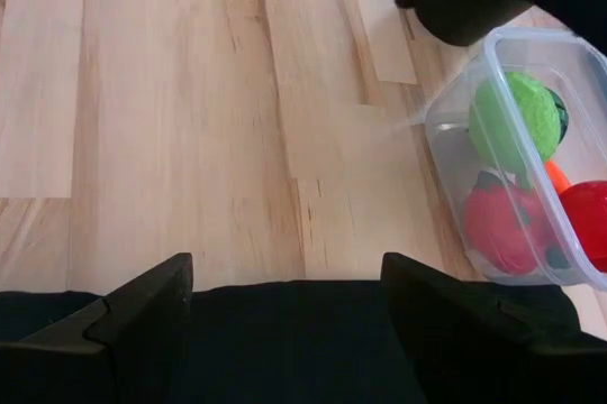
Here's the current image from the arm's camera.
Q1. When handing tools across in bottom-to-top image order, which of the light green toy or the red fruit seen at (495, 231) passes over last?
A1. the light green toy

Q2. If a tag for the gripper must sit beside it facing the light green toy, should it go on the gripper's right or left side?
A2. right

